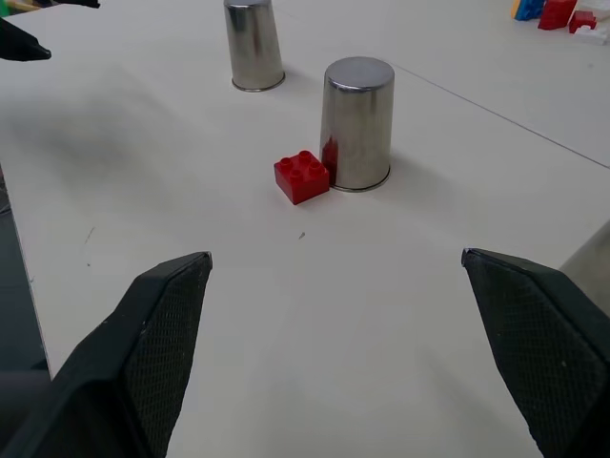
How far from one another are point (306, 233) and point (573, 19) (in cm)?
46.4

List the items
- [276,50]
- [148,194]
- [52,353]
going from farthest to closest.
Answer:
1. [276,50]
2. [148,194]
3. [52,353]

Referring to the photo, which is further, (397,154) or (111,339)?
(397,154)

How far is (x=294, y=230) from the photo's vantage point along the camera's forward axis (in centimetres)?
26.1

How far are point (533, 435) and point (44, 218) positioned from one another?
1.057 ft

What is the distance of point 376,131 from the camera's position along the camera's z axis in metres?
0.263

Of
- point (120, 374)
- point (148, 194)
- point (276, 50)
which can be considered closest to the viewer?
point (120, 374)

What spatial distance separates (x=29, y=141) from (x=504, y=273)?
0.414m

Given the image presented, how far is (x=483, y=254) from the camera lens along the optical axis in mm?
95

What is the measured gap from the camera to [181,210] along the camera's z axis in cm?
27.8

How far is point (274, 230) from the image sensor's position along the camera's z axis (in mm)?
262

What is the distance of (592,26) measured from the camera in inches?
17.30

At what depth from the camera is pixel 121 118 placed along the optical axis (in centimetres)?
36.9

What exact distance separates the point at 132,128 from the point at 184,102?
60 mm

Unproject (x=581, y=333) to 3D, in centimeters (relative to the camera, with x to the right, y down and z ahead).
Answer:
(4.6, 1.7, 6.1)

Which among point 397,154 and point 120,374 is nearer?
point 120,374

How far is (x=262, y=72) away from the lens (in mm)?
382

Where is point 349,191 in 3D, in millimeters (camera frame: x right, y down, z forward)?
(37, -28, 284)

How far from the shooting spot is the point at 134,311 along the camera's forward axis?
0.067 metres

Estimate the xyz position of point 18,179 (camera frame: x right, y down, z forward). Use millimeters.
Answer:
(-239, -42, 316)

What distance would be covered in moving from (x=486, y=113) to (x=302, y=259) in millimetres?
234

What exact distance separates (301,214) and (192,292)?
0.187 meters

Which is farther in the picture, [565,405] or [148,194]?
[148,194]
